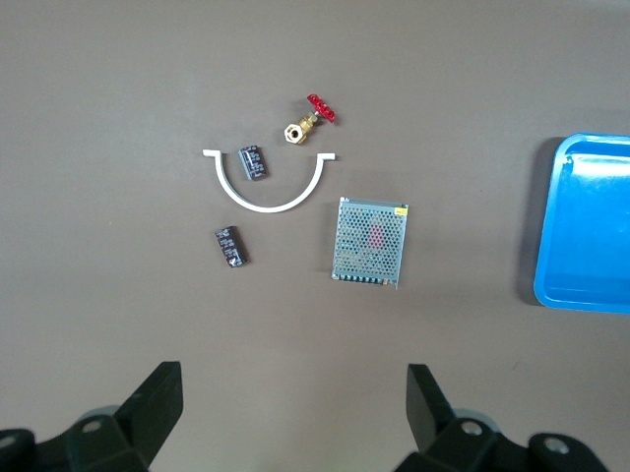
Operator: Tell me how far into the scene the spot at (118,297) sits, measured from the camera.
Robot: 0.630 m.
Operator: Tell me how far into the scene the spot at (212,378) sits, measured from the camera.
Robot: 0.646 m.
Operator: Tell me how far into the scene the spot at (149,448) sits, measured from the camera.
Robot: 0.124 m.
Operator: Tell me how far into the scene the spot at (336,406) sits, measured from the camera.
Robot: 0.648 m.
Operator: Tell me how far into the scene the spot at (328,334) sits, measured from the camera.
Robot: 0.630 m.
